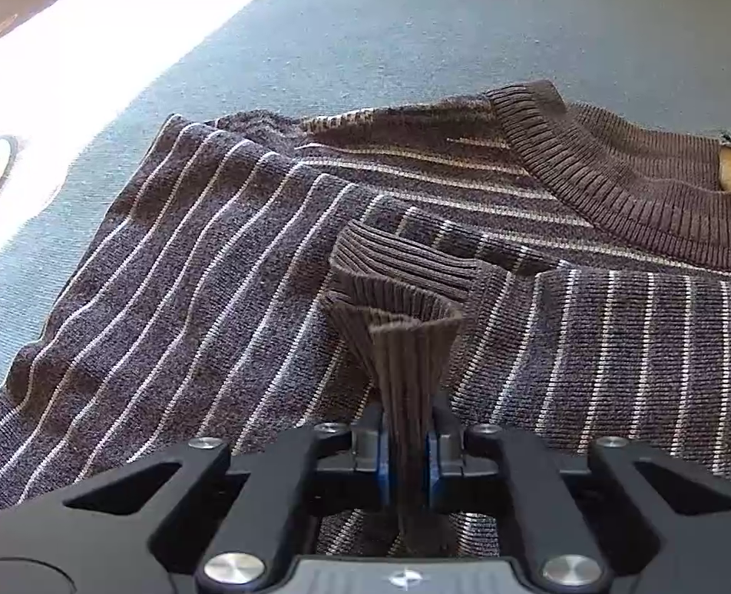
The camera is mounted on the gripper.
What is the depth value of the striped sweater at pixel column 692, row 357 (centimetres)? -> ~15.2 centimetres
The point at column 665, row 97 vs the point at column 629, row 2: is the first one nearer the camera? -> yes
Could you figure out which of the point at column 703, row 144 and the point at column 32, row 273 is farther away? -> the point at column 32, row 273
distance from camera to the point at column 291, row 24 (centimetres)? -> ~31.5 centimetres
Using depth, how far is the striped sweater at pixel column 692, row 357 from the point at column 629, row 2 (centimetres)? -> ~23.7 centimetres
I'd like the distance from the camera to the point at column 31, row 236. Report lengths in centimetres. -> ~25.8 centimetres
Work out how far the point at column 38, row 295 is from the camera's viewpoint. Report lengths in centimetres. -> ~23.3 centimetres
